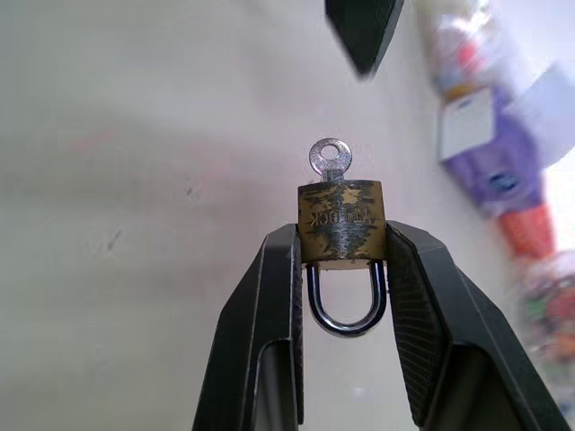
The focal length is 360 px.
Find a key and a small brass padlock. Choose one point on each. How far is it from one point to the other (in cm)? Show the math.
Key: pixel (328, 161), depth ≈ 10.5 cm
Small brass padlock: pixel (340, 232), depth ≈ 9.2 cm
Difference across the image ≈ 2.0 cm
Depth difference = 10.5 - 9.2 = 1.3 cm
Total distance = √(difference across the image² + depth difference²) = √(2.0² + 1.3²) = 2.4 cm
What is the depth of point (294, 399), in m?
0.064
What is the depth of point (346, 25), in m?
0.124
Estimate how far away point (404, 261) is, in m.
0.077
